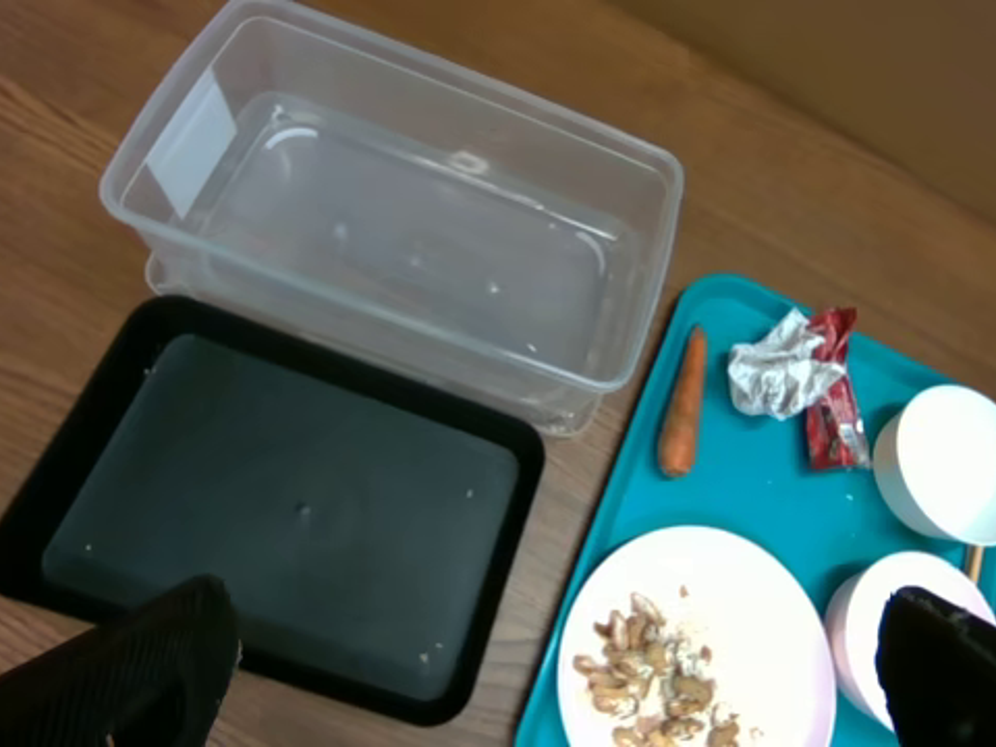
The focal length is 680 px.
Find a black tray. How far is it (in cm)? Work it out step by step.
Position in the image: (256, 463)
Opposite edges: (57, 434), (504, 576)
Apparent span = √((504 − 57)² + (576 − 434)²) = 469 px
True span ≈ 27.3 cm
Distance from the camera = focal length × true span / apparent span = 680 × 27.3 / 469 = 39.6 cm
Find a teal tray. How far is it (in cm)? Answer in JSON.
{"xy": [814, 515], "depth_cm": 50.6}
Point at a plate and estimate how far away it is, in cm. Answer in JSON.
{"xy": [727, 594], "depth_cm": 46.2}
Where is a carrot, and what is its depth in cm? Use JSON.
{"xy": [689, 391], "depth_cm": 49.6}
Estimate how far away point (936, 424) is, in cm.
51.4
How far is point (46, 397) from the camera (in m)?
0.41
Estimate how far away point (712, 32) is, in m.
0.63
